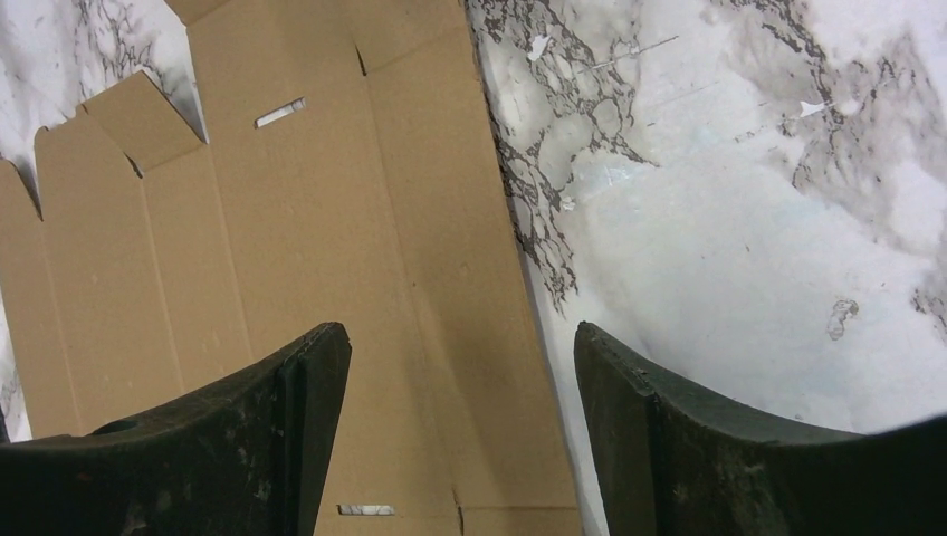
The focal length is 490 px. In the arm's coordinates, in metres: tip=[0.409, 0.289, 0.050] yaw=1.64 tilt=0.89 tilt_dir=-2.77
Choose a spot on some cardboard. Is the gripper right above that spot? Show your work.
Cardboard: pixel (202, 248)
Going straight down, the gripper lands at: (494, 318)
Gap right in the picture ≈ -0.151 m
Gap up in the picture ≈ 0.028 m
Picture right, in the arm's axes = (cos(yaw), sin(yaw)) = (cos(1.64), sin(1.64)) = (-0.069, 0.998)
Picture up, in the arm's axes = (-sin(yaw), cos(yaw)) = (-0.998, -0.069)
Move = gap right × picture right + gap up × picture up = -0.151 × (-0.069, 0.998) + 0.028 × (-0.998, -0.069) = (-0.018, -0.153) m
Target = tip + move = (0.409, 0.289) + (-0.018, -0.153) = (0.391, 0.136) m
Distance to move = √((-0.018)² + (-0.153)²) = 0.154 m
Lined up (within 0.02 m)? 0.154 ≥ 0.02, so no
